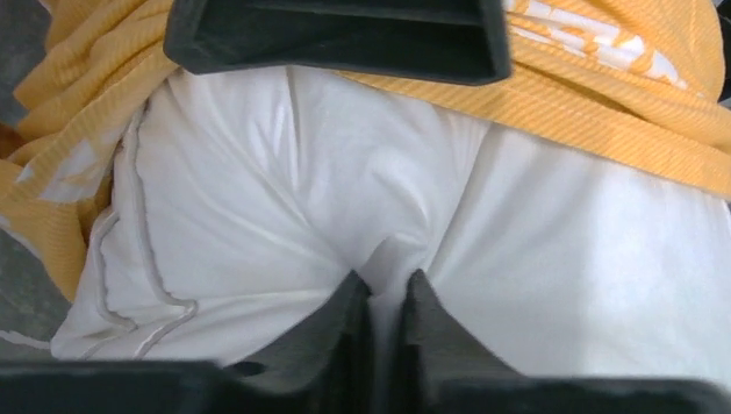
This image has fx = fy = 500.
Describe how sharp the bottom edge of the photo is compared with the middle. The bottom edge is noticeably blurrier than the middle.
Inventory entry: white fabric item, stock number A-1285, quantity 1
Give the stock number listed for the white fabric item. The stock number listed is A-1285.
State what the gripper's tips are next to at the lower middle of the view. The gripper's tips are next to a pinched-up fold of white fabric.
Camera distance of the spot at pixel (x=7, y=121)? 330 mm
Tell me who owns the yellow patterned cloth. Can't tell from the photo.
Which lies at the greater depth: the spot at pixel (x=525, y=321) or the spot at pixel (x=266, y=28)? the spot at pixel (x=525, y=321)
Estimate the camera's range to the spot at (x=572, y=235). 157 mm
